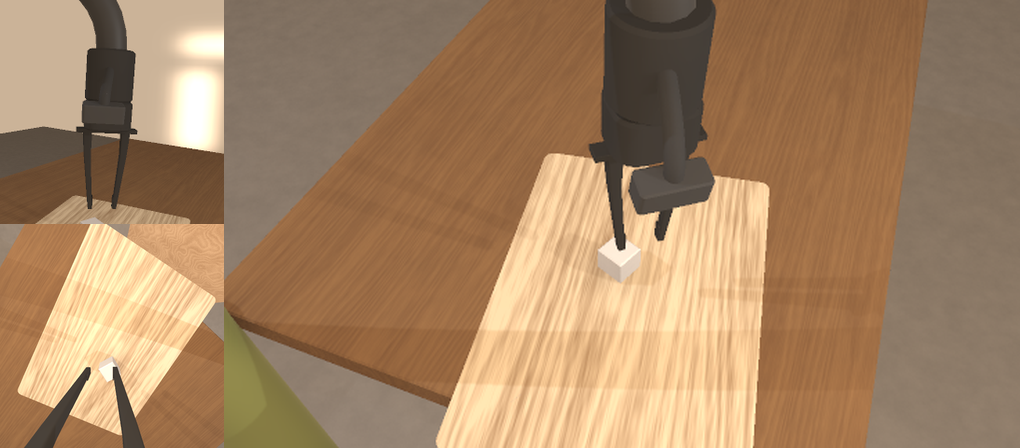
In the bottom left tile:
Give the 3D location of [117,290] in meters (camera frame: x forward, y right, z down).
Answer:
(0.201, 0.010, -0.082)

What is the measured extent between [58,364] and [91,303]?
0.140 meters

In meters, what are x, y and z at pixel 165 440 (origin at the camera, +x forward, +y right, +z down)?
(0.274, 0.134, 0.260)

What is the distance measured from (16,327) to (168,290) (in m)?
0.291

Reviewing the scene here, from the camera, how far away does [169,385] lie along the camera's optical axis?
0.243 meters

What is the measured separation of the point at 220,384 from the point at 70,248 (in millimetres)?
406

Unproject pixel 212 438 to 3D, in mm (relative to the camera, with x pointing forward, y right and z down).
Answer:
(276, 252, 258)

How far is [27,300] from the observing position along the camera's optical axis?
203mm

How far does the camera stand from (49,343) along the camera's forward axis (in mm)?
219

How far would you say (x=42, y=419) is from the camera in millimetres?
255

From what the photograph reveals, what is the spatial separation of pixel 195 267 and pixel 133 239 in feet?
1.281

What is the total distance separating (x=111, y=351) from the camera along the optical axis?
22.5 centimetres

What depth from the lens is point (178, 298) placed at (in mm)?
206

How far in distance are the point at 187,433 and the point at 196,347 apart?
0.223 meters

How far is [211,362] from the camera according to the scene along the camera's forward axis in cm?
23.4

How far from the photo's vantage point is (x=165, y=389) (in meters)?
0.245

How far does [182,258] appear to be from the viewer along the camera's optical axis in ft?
1.766
